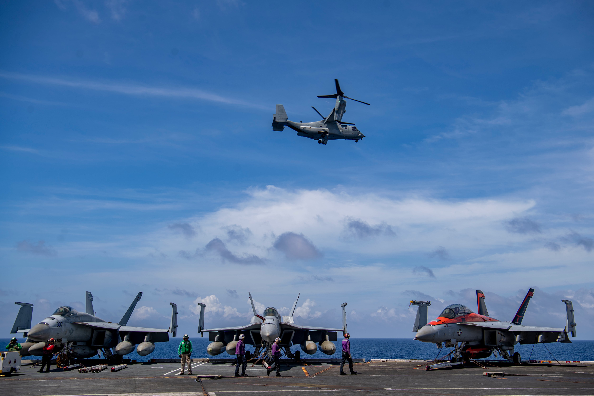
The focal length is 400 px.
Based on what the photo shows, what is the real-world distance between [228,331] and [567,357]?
75.7m

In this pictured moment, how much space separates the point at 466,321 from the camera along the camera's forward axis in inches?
910

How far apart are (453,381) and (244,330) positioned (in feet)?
51.3

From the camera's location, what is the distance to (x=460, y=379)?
1578 cm

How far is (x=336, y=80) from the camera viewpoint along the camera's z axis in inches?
1761

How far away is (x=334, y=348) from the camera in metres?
27.2

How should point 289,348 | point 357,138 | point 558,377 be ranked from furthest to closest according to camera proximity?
point 357,138 → point 289,348 → point 558,377

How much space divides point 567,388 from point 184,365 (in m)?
15.1

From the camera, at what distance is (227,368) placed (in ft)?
71.9

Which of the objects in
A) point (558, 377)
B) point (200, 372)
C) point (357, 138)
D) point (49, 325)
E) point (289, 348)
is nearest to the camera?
point (558, 377)

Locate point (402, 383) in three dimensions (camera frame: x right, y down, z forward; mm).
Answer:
(3902, 6868, 14789)

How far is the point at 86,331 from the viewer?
86.5 ft

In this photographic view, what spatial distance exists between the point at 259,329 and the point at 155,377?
34.9ft

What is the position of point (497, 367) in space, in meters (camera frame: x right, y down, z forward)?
(10.67, 9.03, 21.20)

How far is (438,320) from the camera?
22.5 meters

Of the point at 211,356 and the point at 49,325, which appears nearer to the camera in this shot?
the point at 49,325

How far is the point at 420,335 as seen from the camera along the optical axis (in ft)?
69.9

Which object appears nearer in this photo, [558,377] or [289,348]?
[558,377]

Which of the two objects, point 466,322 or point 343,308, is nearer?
point 466,322

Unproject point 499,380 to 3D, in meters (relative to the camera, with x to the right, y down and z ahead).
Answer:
(7.77, 6.99, 15.30)

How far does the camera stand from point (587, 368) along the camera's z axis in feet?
71.7

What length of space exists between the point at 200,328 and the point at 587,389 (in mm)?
25475

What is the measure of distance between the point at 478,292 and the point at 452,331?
9.90 m
